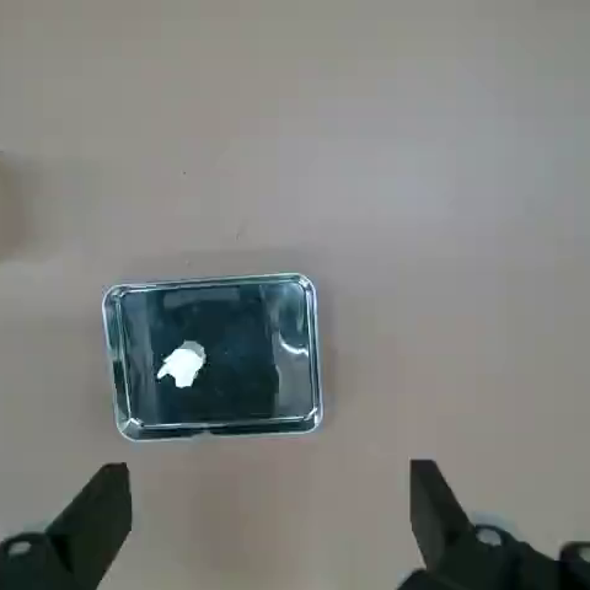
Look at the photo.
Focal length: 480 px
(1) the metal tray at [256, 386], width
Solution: Close to 264 millimetres.
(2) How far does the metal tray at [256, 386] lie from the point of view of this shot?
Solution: The depth is 607 millimetres.
